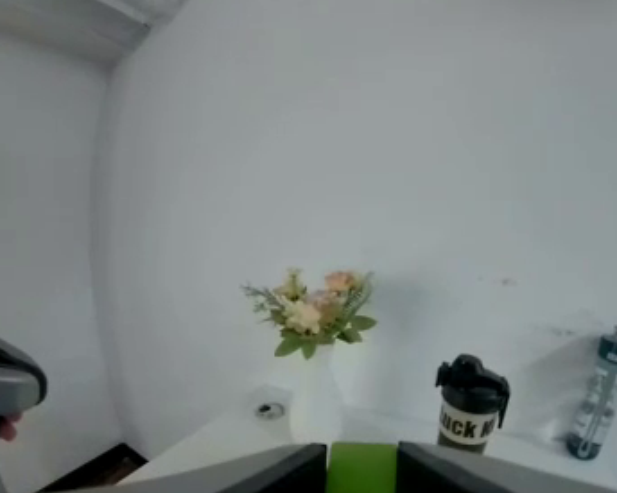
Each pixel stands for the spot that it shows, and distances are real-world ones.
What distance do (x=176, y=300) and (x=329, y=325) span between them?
612 mm

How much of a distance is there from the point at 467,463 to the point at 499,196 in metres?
0.47

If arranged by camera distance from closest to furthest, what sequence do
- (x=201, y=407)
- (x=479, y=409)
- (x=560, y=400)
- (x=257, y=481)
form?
1. (x=257, y=481)
2. (x=479, y=409)
3. (x=560, y=400)
4. (x=201, y=407)

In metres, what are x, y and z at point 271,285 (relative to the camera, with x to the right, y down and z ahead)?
(-0.086, 0.089, 0.628)

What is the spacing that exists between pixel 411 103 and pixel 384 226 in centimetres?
24.8

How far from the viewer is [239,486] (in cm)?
5.6

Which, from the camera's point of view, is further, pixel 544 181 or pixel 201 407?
pixel 201 407

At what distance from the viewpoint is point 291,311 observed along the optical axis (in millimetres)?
405

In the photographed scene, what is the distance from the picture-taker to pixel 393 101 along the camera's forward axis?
1.652 ft

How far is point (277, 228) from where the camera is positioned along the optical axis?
624 millimetres

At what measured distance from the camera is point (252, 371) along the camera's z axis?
2.159ft

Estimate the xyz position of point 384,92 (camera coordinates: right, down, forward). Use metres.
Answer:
(0.139, -0.314, 0.513)

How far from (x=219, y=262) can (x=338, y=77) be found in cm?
51.6

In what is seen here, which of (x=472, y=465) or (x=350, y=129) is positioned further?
(x=350, y=129)

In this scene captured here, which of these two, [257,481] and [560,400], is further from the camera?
[560,400]

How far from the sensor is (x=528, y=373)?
0.35 meters

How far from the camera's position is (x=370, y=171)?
521 mm

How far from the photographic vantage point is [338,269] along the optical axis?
0.55 metres

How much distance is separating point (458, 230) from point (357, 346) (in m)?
0.30

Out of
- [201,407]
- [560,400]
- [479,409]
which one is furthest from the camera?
[201,407]

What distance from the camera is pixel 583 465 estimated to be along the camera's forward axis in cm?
21.8

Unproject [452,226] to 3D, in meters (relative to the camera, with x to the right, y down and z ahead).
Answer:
(0.252, -0.044, 0.441)

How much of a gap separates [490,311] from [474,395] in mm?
199
